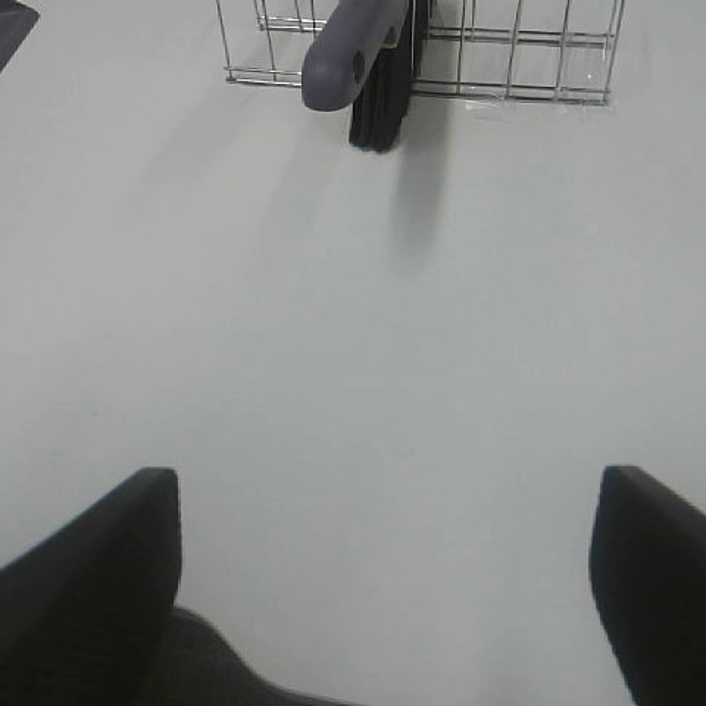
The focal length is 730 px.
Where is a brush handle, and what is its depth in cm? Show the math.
Location: (361, 25)
Edge pixels: (323, 29), (371, 64)
Size in pixels = √((371 − 323)² + (64 − 29)²) = 59 px
Actual size ≈ 2.9 cm
Distance = focal length × actual size / size in pixels = 730 × 2.9 / 59 = 35.9 cm
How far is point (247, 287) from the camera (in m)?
0.455
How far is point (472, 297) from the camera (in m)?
0.444
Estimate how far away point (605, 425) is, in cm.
38.9
